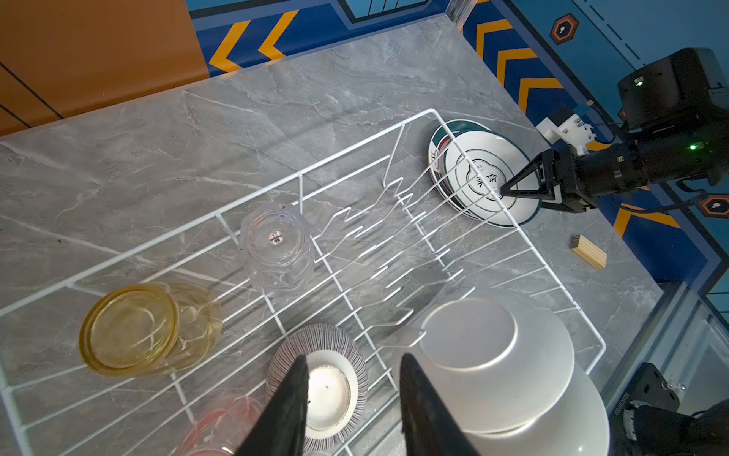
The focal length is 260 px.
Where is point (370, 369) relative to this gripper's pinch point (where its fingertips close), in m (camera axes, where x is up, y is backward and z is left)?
(-0.123, -0.232, -0.019)

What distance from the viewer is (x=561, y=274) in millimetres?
444

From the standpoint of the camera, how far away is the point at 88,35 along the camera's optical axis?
0.986 ft

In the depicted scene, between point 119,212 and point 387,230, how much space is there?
35.0 centimetres

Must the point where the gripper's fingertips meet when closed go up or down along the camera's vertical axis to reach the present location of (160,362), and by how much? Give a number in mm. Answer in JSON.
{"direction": "down", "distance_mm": 49}

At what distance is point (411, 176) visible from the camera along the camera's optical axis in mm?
434

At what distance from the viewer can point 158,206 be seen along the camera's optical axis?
32.9cm

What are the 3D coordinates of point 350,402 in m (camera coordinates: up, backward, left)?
(-0.157, -0.241, 0.005)

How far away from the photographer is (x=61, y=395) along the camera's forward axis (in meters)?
0.26

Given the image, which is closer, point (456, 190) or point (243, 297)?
point (243, 297)

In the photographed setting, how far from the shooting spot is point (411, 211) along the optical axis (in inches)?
16.26

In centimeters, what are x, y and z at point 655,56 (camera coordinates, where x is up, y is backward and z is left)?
(25.6, -42.1, -49.4)

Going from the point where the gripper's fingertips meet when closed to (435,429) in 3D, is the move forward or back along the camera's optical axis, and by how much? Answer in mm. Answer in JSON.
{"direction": "back", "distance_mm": 31}

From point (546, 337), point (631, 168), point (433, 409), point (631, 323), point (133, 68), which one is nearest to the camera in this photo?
point (433, 409)

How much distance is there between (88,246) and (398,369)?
1.267 feet

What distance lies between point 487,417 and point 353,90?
1.524 ft

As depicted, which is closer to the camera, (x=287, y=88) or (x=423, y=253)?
(x=423, y=253)

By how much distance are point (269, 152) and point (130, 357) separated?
279mm

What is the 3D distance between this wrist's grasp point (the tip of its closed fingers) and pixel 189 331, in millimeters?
187

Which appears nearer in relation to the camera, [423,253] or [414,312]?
[414,312]

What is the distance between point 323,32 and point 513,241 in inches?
19.62

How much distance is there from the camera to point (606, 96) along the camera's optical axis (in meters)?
0.49

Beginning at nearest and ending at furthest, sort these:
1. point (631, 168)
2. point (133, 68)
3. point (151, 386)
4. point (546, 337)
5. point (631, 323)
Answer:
point (546, 337) → point (151, 386) → point (631, 168) → point (133, 68) → point (631, 323)

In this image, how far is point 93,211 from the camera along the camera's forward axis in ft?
1.02

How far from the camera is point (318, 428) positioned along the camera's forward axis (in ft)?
0.74

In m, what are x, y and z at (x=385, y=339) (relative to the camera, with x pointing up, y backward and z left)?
(-0.145, -0.343, -0.040)

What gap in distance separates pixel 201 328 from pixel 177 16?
0.37 meters
